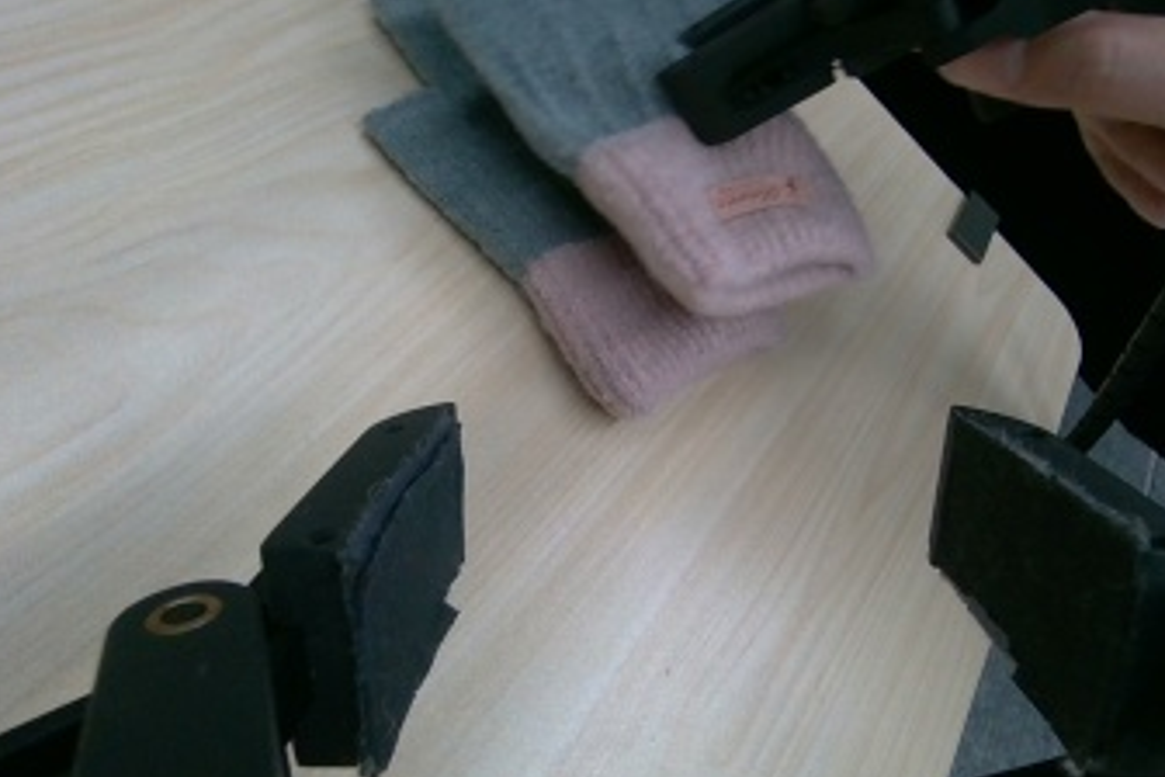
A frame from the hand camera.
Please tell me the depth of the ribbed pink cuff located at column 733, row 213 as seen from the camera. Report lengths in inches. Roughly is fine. Approx. 8 in
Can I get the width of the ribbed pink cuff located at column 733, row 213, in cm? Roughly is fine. Approx. 5 cm
